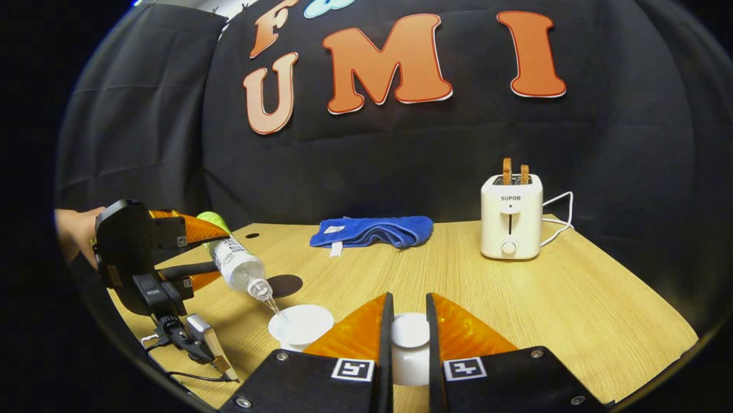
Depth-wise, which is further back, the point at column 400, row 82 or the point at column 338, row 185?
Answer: the point at column 338, row 185
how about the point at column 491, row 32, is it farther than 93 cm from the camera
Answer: no
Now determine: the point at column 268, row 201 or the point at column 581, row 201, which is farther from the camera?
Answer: the point at column 268, row 201
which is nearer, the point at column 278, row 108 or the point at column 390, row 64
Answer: the point at column 390, row 64
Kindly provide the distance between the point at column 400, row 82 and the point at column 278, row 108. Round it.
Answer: 45 cm
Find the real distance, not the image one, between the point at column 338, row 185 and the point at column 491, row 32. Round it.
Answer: 68 cm
